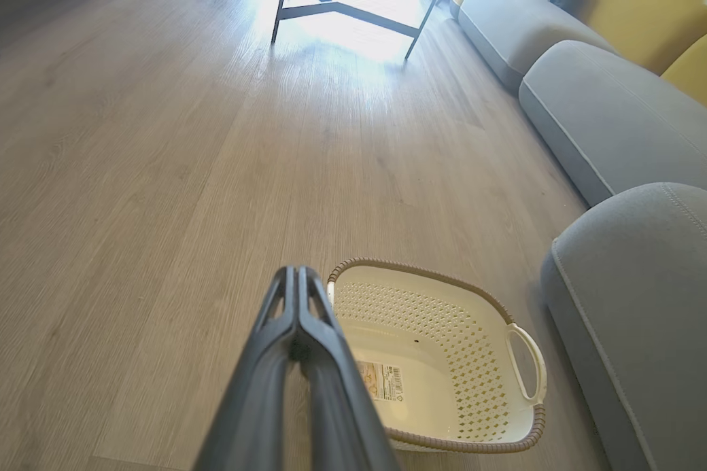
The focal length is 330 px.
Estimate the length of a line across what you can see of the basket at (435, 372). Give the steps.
True size ≈ 24.2 cm
Endpoints: (432, 451), (439, 273)
Apparent size = sqrt((439 - 432)^2 + (451 - 273)^2) = 178 px
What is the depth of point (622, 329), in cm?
52.4
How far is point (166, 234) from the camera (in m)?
0.618
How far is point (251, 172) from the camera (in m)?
0.784
